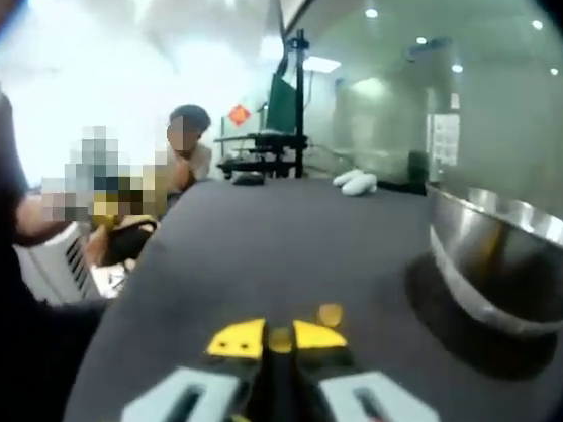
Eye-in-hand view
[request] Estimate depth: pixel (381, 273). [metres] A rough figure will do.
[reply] About 0.18 metres from the camera.
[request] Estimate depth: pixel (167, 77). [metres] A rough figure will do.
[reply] About 2.43 metres from the camera.
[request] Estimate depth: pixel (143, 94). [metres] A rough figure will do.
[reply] About 2.33 metres from the camera.
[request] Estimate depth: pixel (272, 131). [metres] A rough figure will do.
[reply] About 0.84 metres from the camera.
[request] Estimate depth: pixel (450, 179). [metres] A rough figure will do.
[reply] About 0.50 metres from the camera.
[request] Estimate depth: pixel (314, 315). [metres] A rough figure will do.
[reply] About 0.13 metres from the camera.
